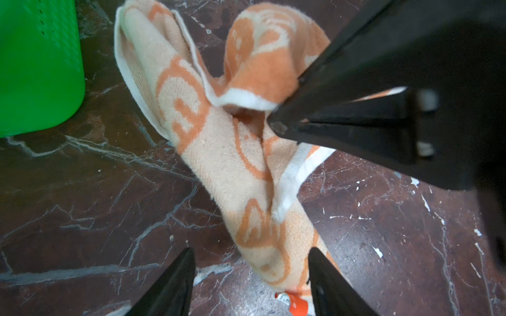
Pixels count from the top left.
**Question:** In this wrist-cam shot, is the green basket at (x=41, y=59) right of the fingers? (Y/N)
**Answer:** N

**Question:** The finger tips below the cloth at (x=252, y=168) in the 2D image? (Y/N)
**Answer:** Y

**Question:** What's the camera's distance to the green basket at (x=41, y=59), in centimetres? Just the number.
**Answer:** 11.3

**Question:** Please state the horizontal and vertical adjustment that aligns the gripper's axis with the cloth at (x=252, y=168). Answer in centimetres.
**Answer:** right 0.1, up 3.5

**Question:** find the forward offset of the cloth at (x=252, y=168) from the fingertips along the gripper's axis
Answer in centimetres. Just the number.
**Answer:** 3.0

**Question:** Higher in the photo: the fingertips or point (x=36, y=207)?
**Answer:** point (x=36, y=207)

